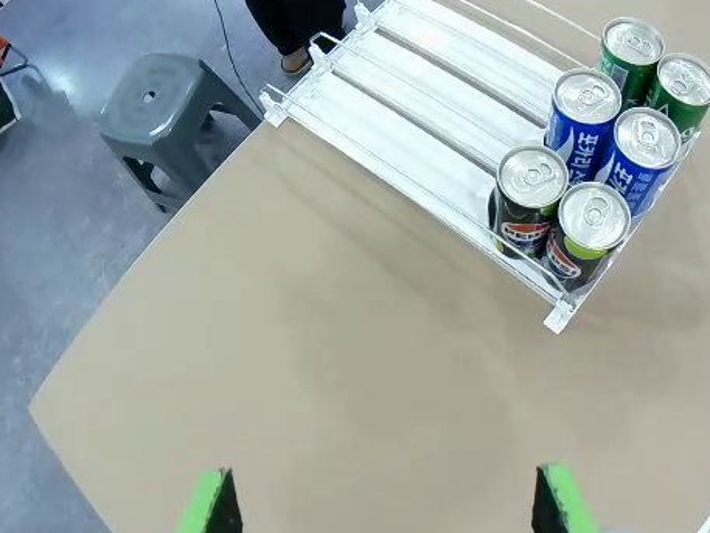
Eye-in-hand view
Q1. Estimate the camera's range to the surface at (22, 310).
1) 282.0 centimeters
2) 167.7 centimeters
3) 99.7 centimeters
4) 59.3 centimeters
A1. 2

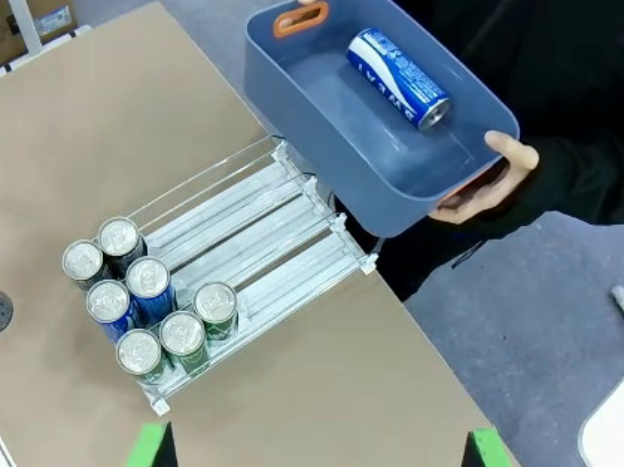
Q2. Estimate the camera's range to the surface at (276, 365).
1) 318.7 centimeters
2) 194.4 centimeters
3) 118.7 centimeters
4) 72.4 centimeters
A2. 4

